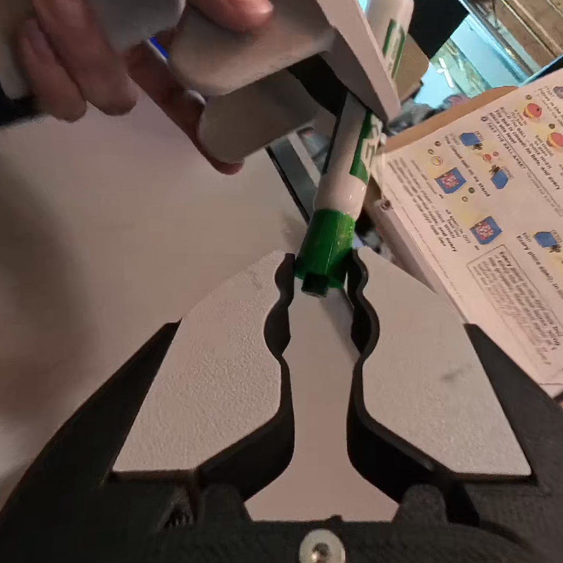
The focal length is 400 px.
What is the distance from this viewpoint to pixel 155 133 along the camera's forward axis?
34.9 centimetres

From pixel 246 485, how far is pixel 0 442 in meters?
0.121

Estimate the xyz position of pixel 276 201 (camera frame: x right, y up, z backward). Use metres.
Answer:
(-0.003, 0.096, -0.471)

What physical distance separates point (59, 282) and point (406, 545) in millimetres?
198

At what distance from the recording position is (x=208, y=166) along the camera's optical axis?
15.32 inches

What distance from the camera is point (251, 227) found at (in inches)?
15.10

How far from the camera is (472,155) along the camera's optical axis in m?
0.401

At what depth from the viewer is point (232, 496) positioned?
0.060 metres

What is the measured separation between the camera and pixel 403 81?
1789 mm

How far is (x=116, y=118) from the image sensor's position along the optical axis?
1.044ft

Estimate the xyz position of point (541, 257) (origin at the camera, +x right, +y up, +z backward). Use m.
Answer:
(0.257, 0.024, -0.363)

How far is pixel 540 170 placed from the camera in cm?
38.7

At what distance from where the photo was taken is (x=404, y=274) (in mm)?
109

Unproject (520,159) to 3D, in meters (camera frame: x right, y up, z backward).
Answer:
(0.254, 0.130, -0.393)

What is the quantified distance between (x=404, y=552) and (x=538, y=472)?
28 mm
